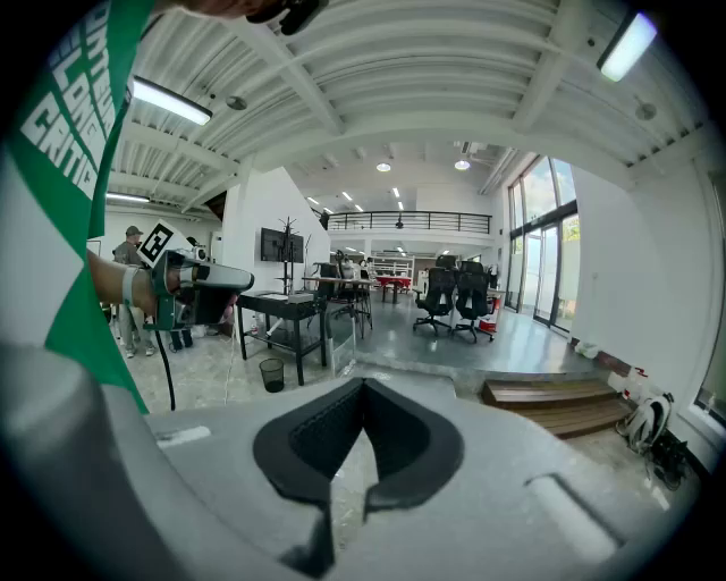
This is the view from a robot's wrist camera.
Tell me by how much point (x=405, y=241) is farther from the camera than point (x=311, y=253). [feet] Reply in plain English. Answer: Depth-wise, point (x=405, y=241) exceeds point (x=311, y=253) by 6.5 feet.
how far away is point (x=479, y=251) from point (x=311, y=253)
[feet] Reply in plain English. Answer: The straight-line distance between point (x=311, y=253) and point (x=479, y=251) is 22.5 feet.
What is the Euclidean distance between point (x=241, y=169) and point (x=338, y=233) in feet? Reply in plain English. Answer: The vector from point (x=241, y=169) to point (x=338, y=233) has a length of 17.9 feet.
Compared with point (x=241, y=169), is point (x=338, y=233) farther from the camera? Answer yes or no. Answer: yes
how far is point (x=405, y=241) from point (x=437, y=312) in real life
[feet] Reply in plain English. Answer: From point (x=437, y=312) to point (x=405, y=241) it is 16.5 feet.
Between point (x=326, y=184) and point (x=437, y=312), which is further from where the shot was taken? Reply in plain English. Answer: Seen from the camera, of point (x=437, y=312) and point (x=326, y=184) the further one is point (x=326, y=184).
